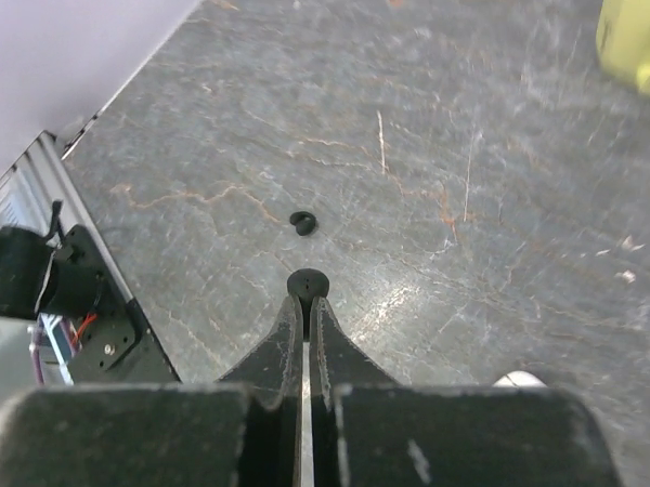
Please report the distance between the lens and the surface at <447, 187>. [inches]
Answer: ~14.8 in
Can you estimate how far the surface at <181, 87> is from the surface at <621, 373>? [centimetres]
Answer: ~55.6 cm
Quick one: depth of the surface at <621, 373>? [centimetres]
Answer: ~29.2 cm
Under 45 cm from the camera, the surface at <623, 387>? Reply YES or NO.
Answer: YES
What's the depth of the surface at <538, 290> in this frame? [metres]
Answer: ~0.326 m
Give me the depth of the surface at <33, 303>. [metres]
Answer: ~0.392 m
